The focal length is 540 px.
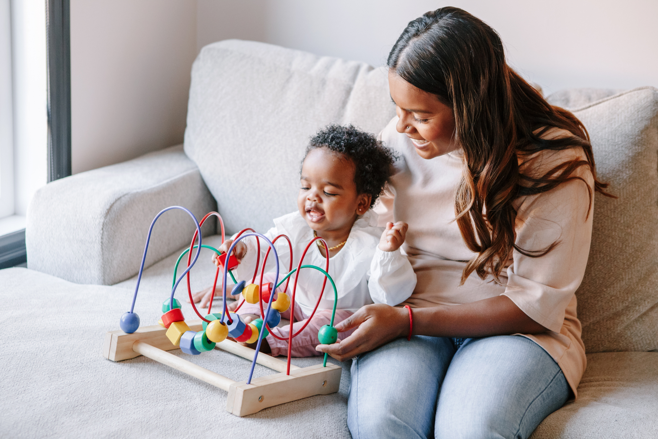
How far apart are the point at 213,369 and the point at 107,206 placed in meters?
0.53

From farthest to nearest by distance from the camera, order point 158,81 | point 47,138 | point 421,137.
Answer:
point 158,81, point 47,138, point 421,137

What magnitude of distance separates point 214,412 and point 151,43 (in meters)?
1.33

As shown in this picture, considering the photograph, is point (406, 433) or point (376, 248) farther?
point (376, 248)

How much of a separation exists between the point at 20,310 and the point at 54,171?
20.4 inches

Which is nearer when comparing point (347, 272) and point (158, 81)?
point (347, 272)

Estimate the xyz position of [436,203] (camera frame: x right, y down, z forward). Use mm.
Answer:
(229, -34, 1145)

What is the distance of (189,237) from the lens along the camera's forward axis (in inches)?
64.6

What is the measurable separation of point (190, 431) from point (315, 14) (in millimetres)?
1427

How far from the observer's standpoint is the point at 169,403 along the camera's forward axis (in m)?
0.93

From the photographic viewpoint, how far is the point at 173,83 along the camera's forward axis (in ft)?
6.41

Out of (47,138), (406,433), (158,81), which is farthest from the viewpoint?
(158,81)

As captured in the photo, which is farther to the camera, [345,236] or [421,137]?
[345,236]

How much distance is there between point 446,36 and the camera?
934 millimetres

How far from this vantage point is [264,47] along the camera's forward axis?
1651 millimetres

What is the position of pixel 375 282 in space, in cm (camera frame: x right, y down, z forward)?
(10, 13, 110)

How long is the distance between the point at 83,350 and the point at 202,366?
0.24m

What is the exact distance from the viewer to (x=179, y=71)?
1.97 metres

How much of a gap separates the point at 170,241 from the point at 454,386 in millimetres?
937

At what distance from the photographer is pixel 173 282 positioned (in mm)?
1005

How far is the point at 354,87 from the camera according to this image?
59.6 inches

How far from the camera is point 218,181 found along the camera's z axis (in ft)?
5.30

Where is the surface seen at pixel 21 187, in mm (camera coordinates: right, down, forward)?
(-932, -96, 1640)
